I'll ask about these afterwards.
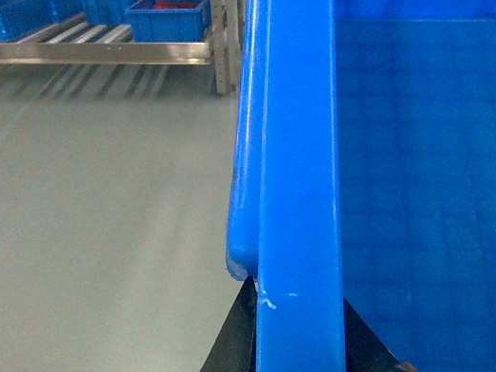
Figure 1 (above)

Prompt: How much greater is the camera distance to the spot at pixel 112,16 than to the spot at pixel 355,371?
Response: Estimated 212.3 centimetres.

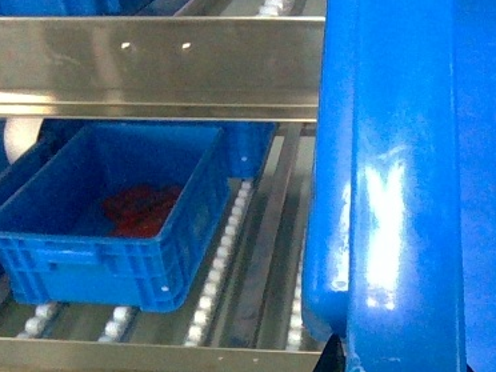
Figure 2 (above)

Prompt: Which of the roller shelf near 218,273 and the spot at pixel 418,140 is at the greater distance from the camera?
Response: It would be the roller shelf near 218,273.

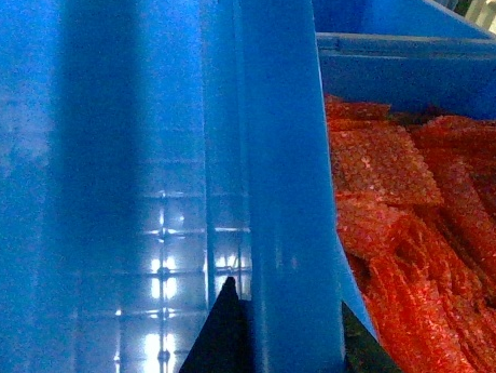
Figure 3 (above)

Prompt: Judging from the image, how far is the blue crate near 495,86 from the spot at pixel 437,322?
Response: Close to 41.9 centimetres.

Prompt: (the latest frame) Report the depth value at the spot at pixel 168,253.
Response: That's 23.5 centimetres.

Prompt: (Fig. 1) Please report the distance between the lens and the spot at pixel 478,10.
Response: Roughly 26.8 centimetres from the viewpoint.

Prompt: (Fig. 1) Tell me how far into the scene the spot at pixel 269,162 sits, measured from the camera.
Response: 7.2 centimetres, roughly.

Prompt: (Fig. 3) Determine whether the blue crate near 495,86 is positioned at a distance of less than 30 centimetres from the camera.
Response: no

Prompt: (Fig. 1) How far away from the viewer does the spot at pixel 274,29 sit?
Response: The depth is 8.2 centimetres.

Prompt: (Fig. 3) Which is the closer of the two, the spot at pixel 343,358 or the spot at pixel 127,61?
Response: The spot at pixel 343,358 is the nearer one.

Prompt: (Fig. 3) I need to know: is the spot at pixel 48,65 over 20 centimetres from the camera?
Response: yes

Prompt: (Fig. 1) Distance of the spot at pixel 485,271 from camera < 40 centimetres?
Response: yes

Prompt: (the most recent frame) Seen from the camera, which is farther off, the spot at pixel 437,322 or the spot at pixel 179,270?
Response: The spot at pixel 437,322 sits farther back.

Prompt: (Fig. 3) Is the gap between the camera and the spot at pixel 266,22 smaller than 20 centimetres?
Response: yes

